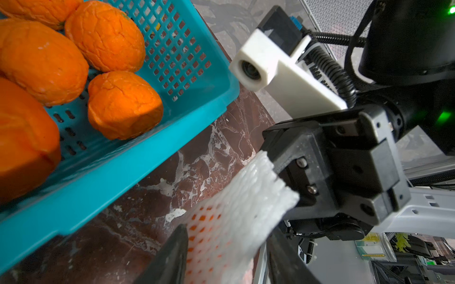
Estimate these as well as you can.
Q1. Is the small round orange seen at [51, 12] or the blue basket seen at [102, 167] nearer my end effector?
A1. The blue basket

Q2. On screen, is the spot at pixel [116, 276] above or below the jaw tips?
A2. Below

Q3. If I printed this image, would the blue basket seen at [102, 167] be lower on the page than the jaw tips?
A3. No

